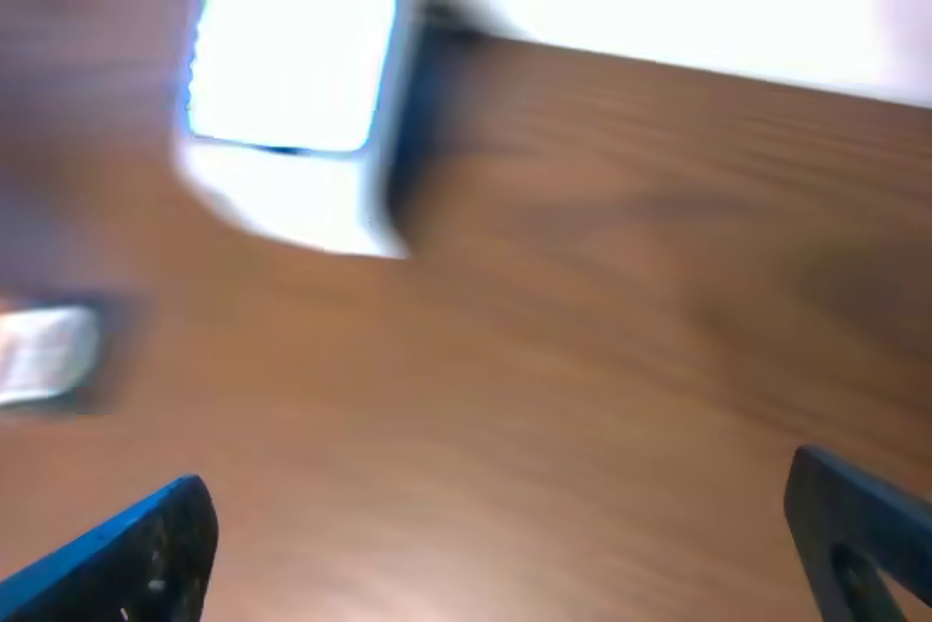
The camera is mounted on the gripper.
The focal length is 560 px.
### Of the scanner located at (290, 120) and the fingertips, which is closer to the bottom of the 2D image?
the fingertips

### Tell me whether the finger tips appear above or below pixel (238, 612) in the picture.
above

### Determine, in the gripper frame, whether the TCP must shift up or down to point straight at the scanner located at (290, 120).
up

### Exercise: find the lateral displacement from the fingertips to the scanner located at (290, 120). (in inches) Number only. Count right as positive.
-3.7

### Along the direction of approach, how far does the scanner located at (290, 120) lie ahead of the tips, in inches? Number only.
8.1

